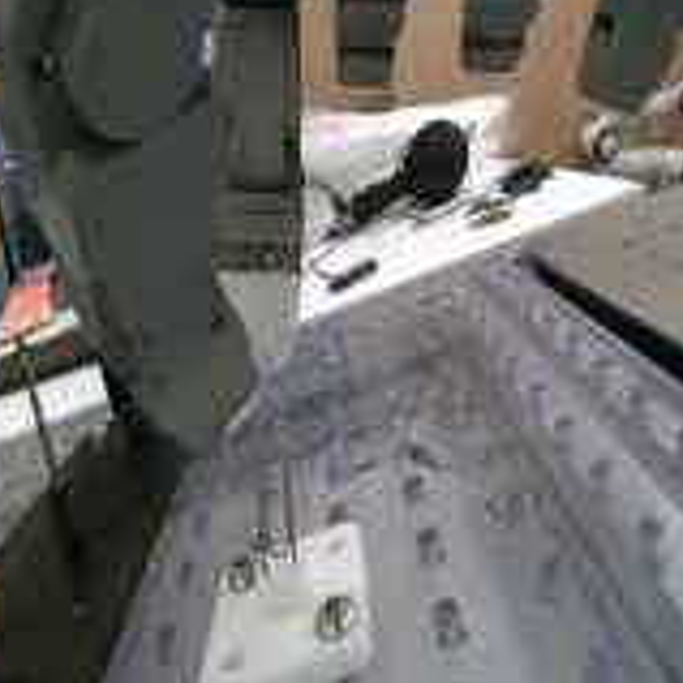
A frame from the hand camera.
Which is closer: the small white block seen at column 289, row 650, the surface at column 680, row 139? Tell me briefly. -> The small white block seen at column 289, row 650 is nearer.
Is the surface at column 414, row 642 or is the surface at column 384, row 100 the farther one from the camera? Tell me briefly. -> The surface at column 384, row 100, it's more distant.
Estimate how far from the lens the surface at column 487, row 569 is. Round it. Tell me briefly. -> Close to 0.15 m.
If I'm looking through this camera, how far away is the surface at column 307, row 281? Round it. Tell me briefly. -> I'd say 0.79 m.
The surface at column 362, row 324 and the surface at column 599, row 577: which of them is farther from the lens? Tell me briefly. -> It's the surface at column 362, row 324.
